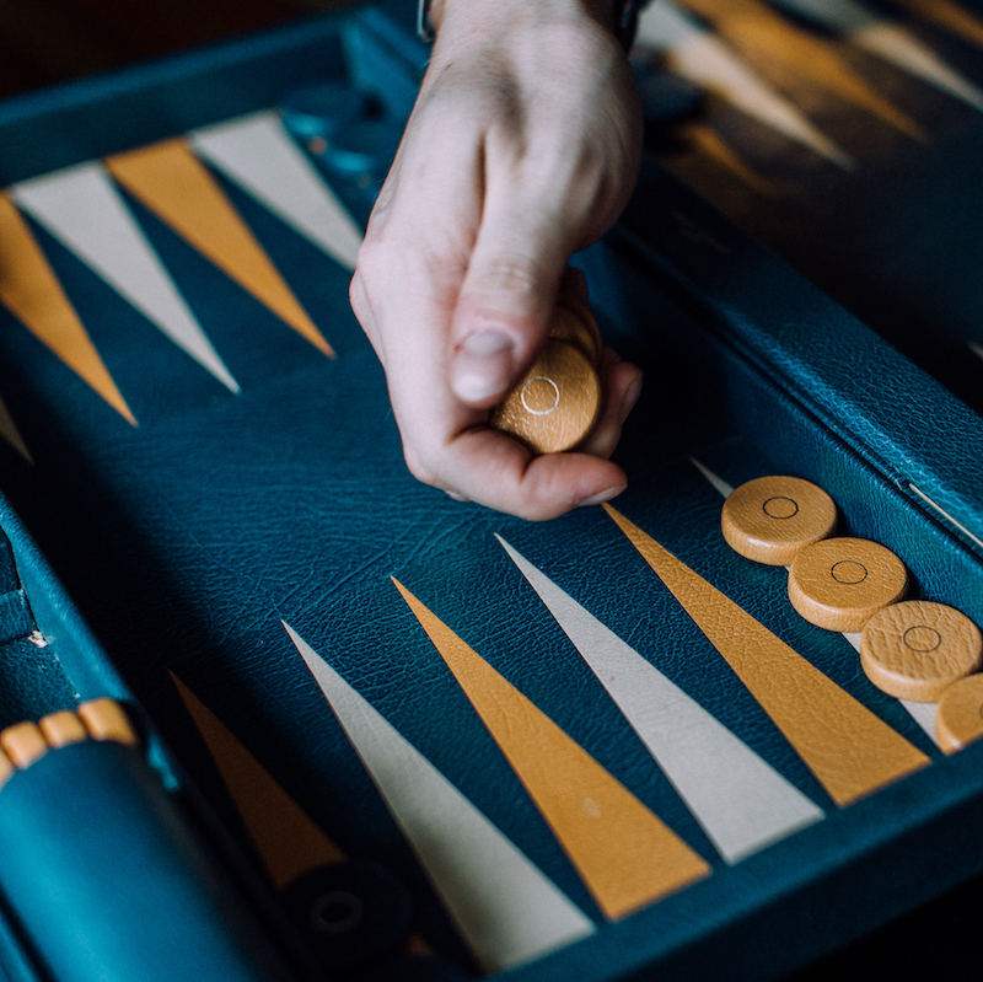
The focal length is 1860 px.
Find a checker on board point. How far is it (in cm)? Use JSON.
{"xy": [844, 581], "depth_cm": 49.8}
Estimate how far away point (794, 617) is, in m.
0.503
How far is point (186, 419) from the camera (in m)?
0.591
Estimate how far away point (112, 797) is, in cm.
43.4
